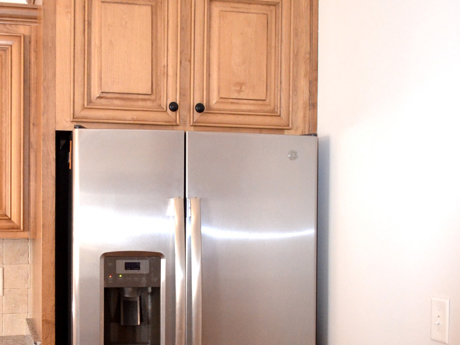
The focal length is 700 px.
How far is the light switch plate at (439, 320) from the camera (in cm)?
196.0
